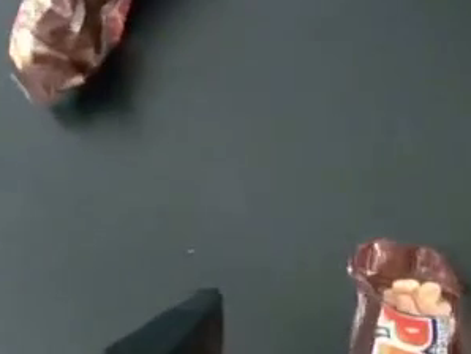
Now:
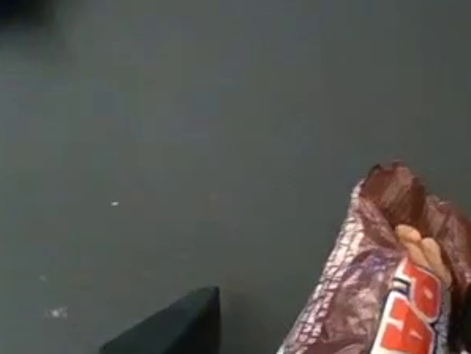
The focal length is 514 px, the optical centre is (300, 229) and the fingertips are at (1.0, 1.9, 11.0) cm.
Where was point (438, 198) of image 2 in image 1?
[430, 249]
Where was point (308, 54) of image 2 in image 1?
[334, 137]
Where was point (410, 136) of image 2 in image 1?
[418, 193]
